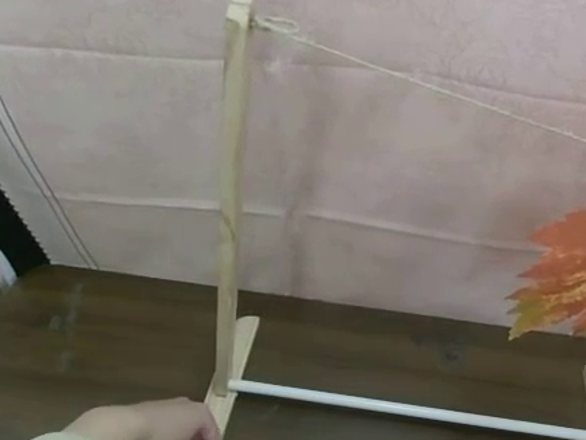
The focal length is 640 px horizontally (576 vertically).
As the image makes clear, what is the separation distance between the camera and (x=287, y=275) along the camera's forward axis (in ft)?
2.577

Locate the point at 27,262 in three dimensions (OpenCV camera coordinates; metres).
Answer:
(-0.325, 0.064, 0.836)

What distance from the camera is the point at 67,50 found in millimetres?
577

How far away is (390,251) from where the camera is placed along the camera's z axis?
70.8 centimetres

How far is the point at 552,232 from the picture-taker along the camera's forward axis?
430 millimetres

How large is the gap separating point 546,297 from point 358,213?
25.3 cm

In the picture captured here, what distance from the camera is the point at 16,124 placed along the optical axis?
0.641 meters

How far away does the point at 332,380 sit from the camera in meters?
0.702

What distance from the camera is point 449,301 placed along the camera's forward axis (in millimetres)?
746

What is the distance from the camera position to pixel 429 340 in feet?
2.495

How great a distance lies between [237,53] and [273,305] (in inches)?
17.85

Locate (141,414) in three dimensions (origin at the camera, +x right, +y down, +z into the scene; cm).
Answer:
(-11.5, 16.5, 48.4)

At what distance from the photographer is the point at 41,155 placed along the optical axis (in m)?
0.673

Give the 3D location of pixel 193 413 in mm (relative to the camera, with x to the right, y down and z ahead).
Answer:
(-83, 181, 528)
